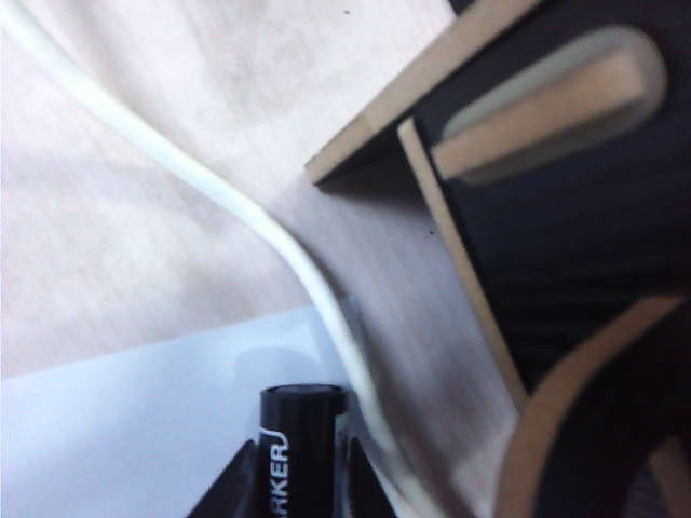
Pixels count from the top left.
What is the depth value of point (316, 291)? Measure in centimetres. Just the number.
10.4
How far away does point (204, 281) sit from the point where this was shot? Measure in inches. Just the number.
4.0
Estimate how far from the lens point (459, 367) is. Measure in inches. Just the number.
4.8
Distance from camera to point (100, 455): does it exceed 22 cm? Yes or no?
No
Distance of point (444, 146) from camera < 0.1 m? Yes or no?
Yes
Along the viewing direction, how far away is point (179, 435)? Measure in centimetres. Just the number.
9.6
